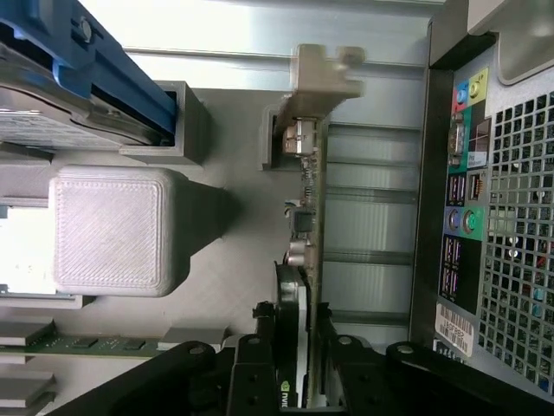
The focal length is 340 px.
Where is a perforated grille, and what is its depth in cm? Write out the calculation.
Pixel: (516, 328)
Opposite edges: (516, 106), (516, 370)
Size in pixels = 370 - 106 = 264 px
Actual size ≈ 11.1 cm
Depth = focal length × actual size / size in pixels = 340 × 11.1 / 264 = 14.3 cm
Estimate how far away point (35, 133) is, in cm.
14.6
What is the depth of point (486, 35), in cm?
15.9
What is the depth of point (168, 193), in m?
0.074
